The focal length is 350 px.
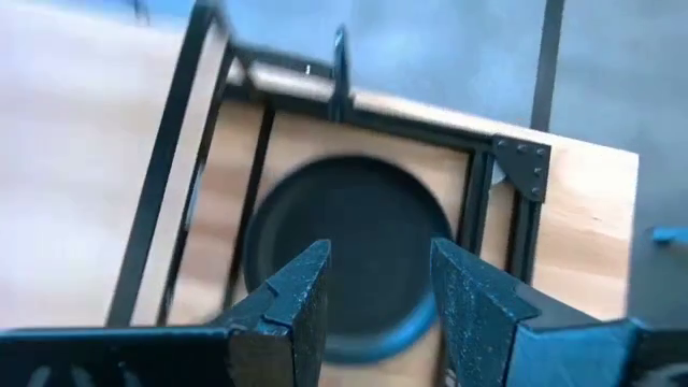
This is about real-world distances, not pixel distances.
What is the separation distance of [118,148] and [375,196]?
0.26 m

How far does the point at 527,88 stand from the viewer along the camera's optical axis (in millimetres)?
1310

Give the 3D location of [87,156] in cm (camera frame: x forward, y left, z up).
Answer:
(34.7, 26.3, 3.9)

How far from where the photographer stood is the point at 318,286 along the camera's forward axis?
0.08 metres

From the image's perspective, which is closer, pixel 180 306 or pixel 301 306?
pixel 301 306

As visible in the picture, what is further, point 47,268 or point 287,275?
point 47,268

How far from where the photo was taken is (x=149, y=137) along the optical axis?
35.3 cm

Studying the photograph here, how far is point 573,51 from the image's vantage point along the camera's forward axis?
132.4 centimetres

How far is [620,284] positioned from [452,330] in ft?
1.25

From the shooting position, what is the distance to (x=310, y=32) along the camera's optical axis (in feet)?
4.23

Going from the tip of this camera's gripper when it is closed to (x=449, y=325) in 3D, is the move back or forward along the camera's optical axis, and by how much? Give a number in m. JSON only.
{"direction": "back", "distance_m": 0.020}

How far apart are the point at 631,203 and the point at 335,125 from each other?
0.33 metres

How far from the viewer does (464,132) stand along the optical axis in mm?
357

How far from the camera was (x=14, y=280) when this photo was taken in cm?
32.8

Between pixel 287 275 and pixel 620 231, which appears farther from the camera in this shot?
pixel 620 231

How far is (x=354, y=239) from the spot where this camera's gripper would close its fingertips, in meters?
0.24

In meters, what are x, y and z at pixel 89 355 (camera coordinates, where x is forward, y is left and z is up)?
(0.036, 0.027, -0.017)

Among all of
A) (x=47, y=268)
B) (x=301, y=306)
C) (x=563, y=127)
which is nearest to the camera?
(x=301, y=306)

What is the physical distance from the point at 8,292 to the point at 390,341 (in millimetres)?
364

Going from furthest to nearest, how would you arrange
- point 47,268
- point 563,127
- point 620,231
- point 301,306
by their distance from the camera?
point 563,127, point 620,231, point 47,268, point 301,306

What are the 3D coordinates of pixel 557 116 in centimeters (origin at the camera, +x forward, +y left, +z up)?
(127.9, -76.8, 28.9)

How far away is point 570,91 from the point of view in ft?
4.26

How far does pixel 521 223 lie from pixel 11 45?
1.807 feet

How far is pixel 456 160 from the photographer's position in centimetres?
37.1

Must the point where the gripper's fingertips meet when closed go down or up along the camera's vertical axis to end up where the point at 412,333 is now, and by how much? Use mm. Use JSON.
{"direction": "down", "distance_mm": 112}

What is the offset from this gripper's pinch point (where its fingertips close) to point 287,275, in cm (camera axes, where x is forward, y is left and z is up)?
(-3.1, 2.4, 0.0)

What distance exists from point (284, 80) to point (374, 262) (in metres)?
0.20
